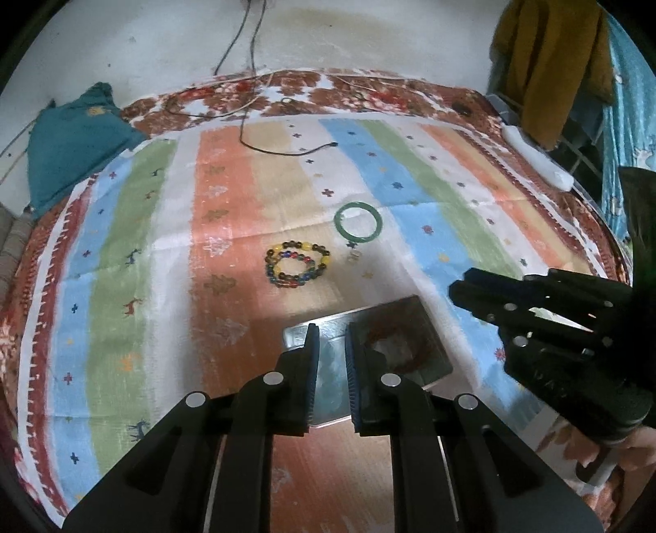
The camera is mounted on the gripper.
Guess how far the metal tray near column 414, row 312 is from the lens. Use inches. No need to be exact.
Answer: That's 9 in.
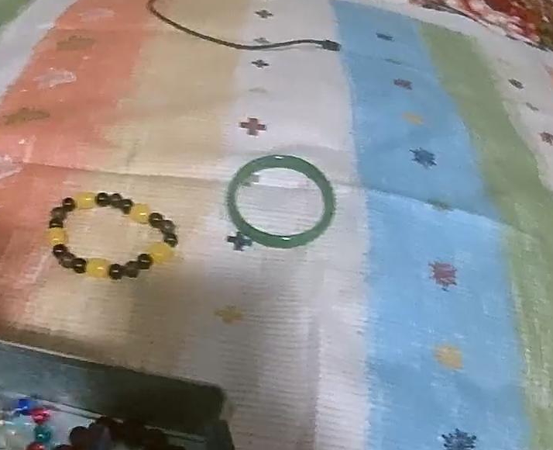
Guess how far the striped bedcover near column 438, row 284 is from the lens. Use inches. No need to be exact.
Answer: That's 12 in.
